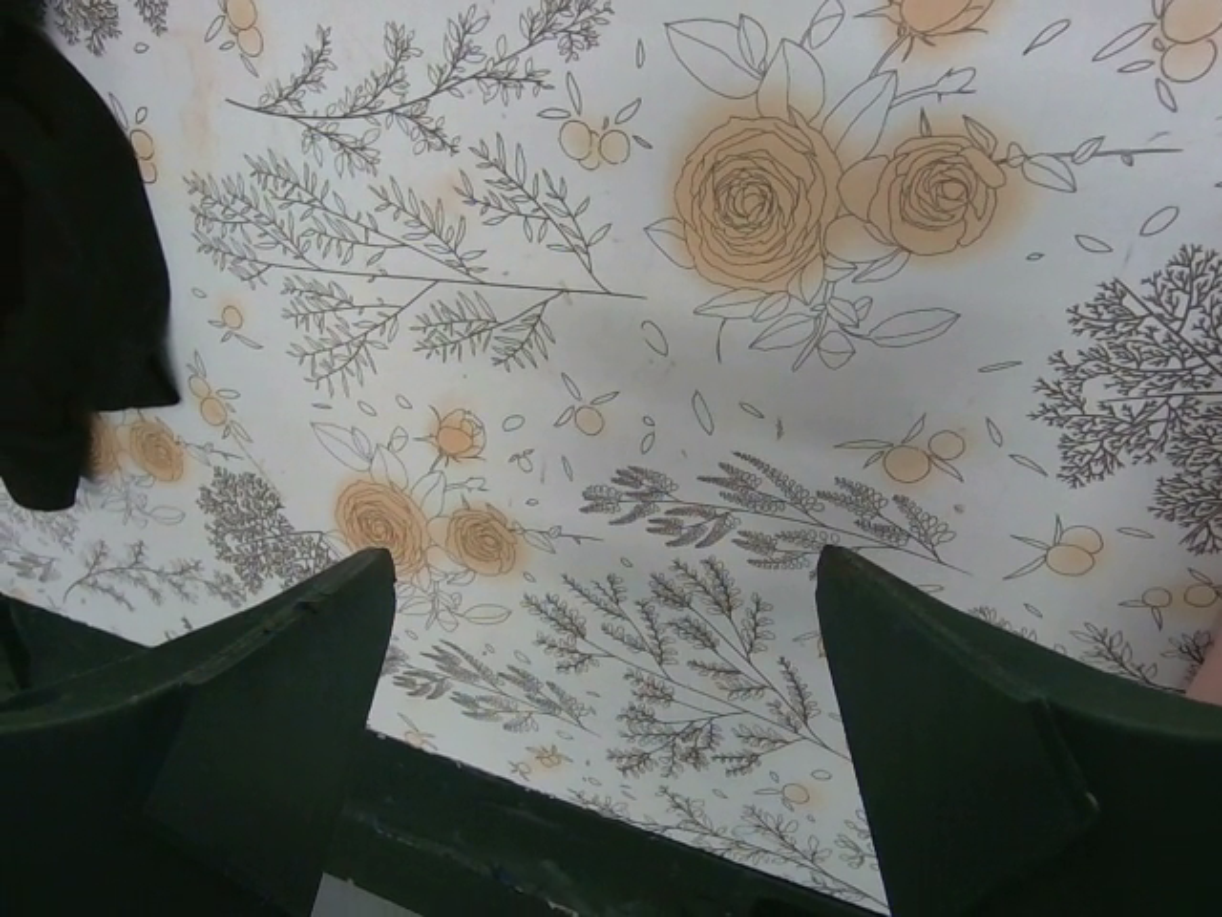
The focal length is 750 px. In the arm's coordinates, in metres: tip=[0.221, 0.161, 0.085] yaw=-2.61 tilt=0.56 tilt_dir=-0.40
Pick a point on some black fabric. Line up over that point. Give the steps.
Black fabric: pixel (83, 262)
Where the gripper would land: (700, 432)
Gap right in the picture ≈ -0.206 m
Gap up in the picture ≈ 0.039 m
Picture right, in the arm's axes = (cos(yaw), sin(yaw)) = (cos(-2.61), sin(-2.61)) = (-0.862, -0.507)
Picture up, in the arm's axes = (-sin(yaw), cos(yaw)) = (0.507, -0.862)
Move = gap right * picture right + gap up * picture up = -0.206 * (-0.862, -0.507) + 0.039 * (0.507, -0.862) = (0.197, 0.071) m
New position = tip + move = (0.221, 0.161) + (0.197, 0.071) = (0.418, 0.232) m
Length of the move = sqrt(0.197^2 + 0.071^2) = 0.209 m
Lined up before moving (within 0.02 m)? 0.209 >= 0.02, so no
